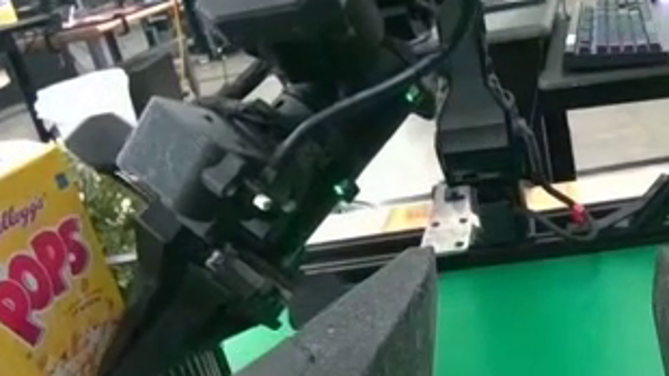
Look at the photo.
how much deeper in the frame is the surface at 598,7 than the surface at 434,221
Around 20in
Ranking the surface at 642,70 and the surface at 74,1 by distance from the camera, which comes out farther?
The surface at 74,1
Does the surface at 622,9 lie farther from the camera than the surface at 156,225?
Yes
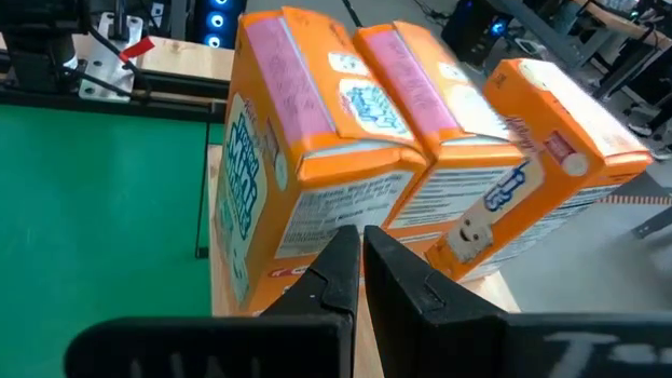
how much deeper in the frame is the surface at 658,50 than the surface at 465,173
Around 91in
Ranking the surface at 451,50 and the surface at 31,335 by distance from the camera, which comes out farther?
The surface at 451,50
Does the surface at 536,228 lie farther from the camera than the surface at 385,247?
Yes
